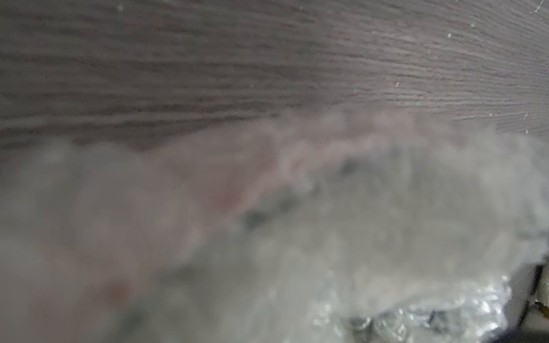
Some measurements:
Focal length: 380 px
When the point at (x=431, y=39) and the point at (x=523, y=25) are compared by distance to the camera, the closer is the point at (x=431, y=39).
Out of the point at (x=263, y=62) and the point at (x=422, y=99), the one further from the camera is the point at (x=422, y=99).
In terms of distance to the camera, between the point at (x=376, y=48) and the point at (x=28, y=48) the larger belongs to the point at (x=376, y=48).
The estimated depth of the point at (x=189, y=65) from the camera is 8.5 cm.
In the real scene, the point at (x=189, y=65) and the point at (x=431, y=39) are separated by 10.5 cm, point to point.
